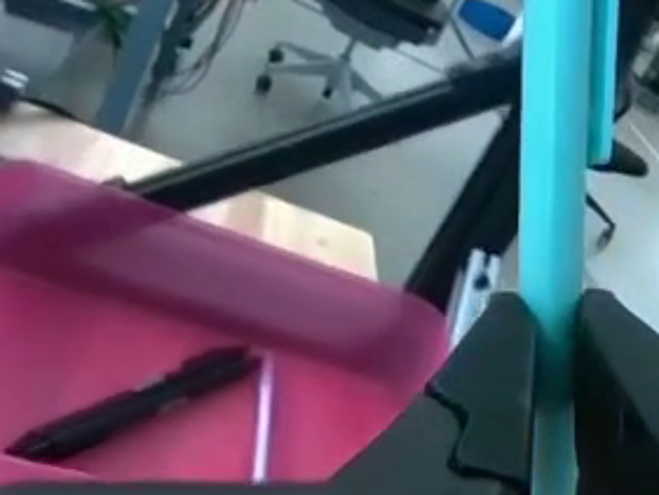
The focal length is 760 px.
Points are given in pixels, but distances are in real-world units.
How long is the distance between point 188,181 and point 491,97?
0.174m

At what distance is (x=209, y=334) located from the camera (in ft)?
1.554

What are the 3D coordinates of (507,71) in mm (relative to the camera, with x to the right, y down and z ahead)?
(97, -97, 404)

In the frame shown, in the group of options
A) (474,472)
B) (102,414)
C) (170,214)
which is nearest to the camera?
(474,472)

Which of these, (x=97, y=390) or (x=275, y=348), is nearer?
(x=97, y=390)

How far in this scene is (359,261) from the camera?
61.8cm

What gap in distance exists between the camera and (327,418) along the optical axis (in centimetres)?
45.3

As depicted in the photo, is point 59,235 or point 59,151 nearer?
point 59,235

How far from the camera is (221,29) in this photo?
325.8 cm

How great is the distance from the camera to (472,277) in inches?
18.28

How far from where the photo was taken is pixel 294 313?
0.475m

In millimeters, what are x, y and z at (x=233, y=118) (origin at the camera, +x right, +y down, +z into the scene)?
(-321, -450, 2735)

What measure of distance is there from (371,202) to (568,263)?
106.54 inches

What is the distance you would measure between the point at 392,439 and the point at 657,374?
1.16 inches

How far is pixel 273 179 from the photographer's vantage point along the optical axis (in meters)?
0.440

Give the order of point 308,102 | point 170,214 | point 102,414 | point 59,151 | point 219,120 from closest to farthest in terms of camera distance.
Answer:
1. point 102,414
2. point 170,214
3. point 59,151
4. point 219,120
5. point 308,102

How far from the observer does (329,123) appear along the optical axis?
16.95 inches

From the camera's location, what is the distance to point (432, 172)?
129.91 inches

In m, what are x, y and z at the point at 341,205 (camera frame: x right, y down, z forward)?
(0.049, -0.148, 2.675)

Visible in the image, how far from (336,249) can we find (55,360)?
0.251 m

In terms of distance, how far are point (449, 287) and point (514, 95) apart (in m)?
0.130

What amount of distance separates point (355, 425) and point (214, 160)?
17.2 centimetres
